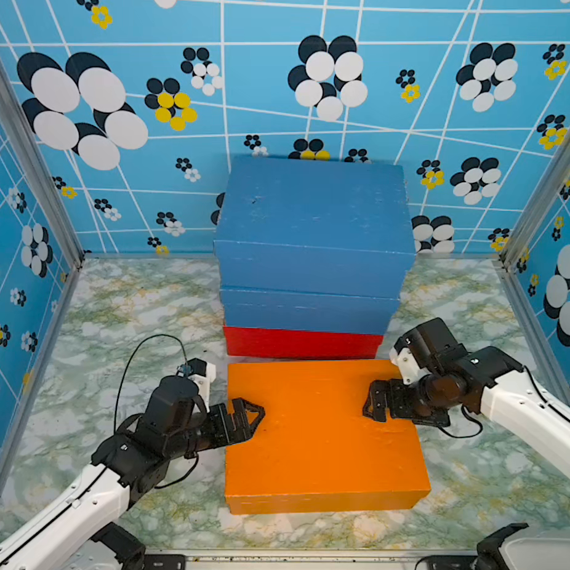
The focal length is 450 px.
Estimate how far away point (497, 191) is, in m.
1.106
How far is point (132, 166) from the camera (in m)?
1.061
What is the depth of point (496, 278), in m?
1.184
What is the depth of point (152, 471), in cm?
58.8
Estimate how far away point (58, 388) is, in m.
0.987
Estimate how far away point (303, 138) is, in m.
1.008
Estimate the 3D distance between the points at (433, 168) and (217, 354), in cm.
66.7
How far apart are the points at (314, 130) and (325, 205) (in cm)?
26.2
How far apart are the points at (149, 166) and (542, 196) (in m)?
0.933
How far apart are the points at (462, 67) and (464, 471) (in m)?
0.786
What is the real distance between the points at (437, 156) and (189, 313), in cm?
68.8
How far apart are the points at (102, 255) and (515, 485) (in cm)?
111.3
